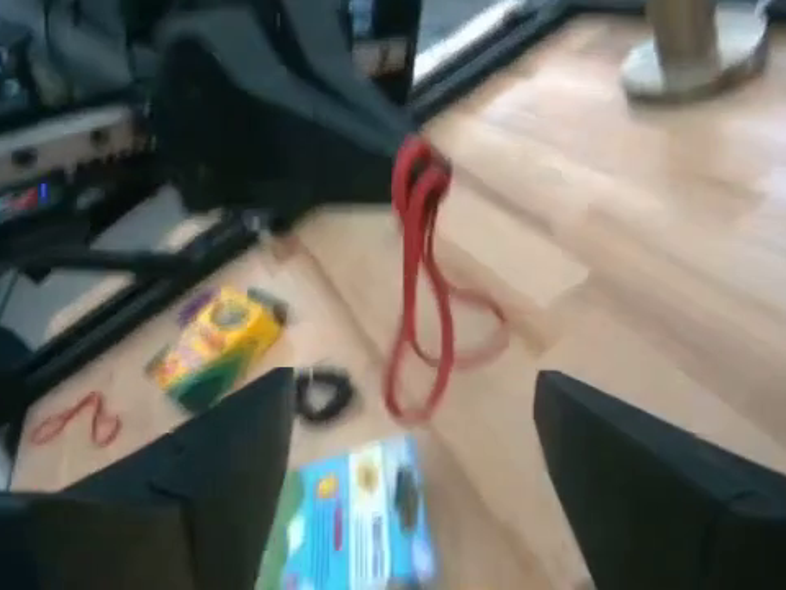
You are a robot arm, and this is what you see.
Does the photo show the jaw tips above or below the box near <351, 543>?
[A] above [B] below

[A] above

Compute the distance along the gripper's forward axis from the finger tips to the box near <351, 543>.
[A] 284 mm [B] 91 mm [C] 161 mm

[B] 91 mm

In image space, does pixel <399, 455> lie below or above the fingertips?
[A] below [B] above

[A] below

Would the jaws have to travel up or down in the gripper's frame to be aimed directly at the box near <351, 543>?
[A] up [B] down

[B] down

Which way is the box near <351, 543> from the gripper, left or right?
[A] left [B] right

[A] left

